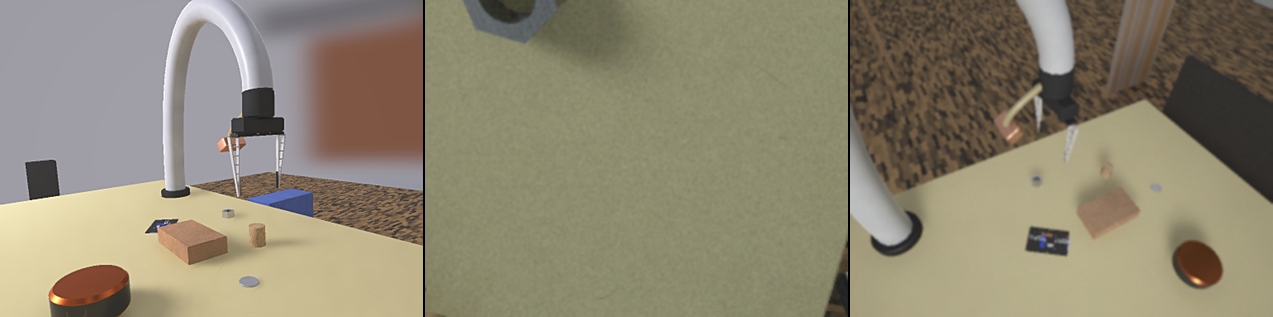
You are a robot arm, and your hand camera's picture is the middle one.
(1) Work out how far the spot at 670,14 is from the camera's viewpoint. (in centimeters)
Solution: 14.3 cm.
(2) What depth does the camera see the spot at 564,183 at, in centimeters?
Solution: 18.0 cm.
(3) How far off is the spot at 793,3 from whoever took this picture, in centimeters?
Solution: 13.9 cm.
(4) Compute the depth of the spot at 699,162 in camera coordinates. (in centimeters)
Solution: 17.0 cm.
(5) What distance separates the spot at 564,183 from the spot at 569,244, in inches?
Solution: 1.2 in.
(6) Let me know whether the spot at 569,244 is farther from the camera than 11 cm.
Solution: Yes.
